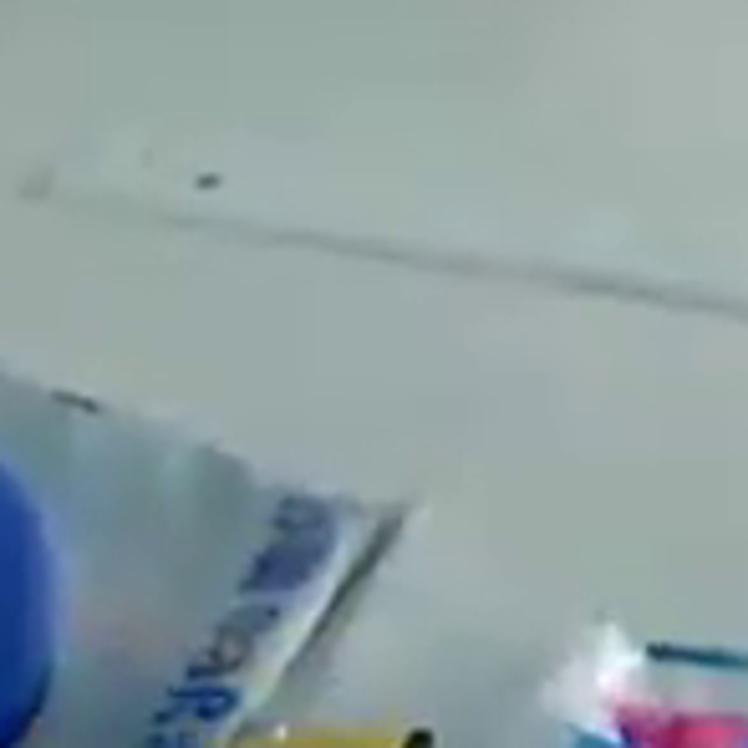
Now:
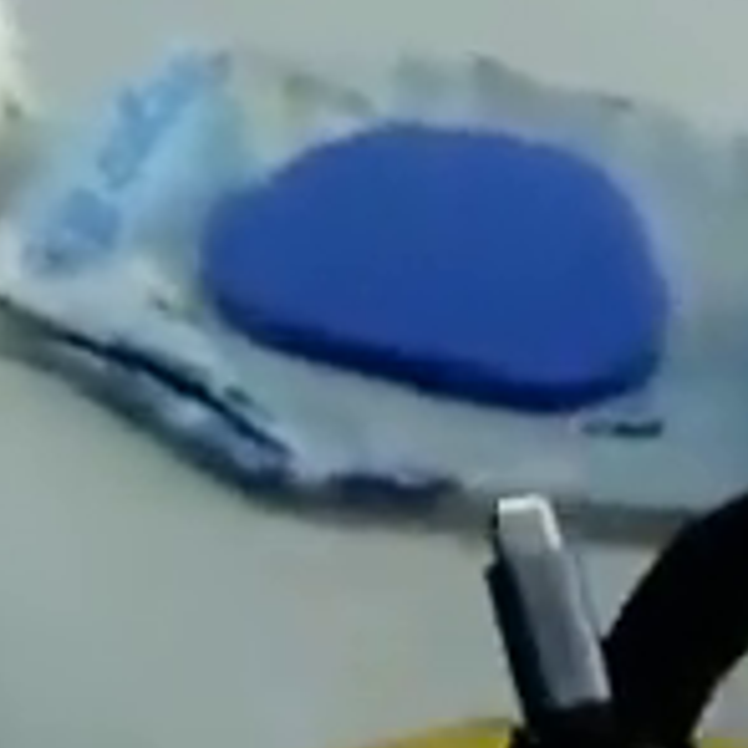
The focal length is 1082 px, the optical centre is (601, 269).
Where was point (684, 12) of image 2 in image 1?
[259, 300]
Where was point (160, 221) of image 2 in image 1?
out of view
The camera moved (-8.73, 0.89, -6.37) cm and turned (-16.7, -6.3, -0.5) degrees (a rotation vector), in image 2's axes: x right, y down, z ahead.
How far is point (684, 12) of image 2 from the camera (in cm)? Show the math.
Same point in image 1: (259, 300)
Lens distortion: too large to triangulate
Depth by eye ≈ 34.3 cm
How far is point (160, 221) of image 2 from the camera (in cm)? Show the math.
Same point in image 1: out of view, so can't triangulate
Depth by eye ≈ 24.9 cm
